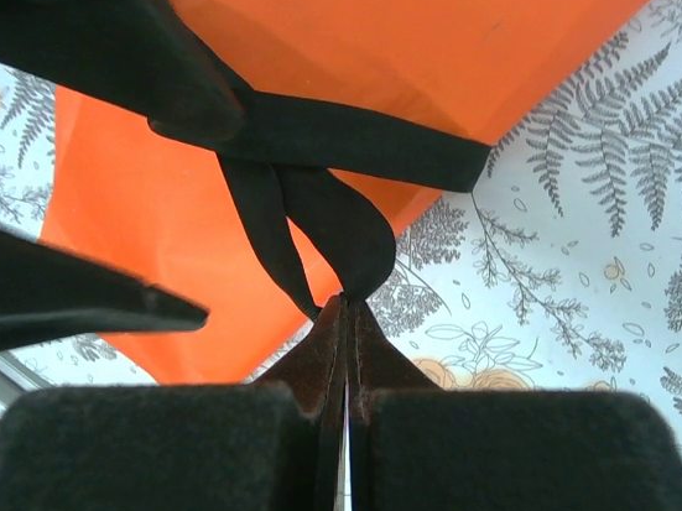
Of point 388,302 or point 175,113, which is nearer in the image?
point 175,113

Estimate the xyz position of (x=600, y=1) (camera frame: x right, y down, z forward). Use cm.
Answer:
(11.7, -11.4, 21.2)

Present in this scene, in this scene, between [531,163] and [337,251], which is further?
[531,163]

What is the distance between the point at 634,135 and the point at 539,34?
0.081 m

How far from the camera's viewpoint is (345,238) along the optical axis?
6.38 inches

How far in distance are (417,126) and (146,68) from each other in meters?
0.115

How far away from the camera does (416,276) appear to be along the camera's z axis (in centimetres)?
27.0

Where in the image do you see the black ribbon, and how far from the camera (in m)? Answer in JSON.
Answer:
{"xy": [328, 144], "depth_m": 0.185}

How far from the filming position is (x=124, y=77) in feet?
0.425

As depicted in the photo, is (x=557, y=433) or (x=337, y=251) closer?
(x=557, y=433)

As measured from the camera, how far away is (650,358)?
0.250 meters

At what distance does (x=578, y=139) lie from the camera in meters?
0.252

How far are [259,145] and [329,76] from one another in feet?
0.249

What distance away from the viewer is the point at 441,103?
224 millimetres

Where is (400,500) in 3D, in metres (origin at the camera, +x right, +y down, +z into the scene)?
(0.004, 0.015, 0.031)

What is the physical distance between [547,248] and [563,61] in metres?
0.094

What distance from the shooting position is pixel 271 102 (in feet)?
0.579

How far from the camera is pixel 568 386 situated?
0.847ft
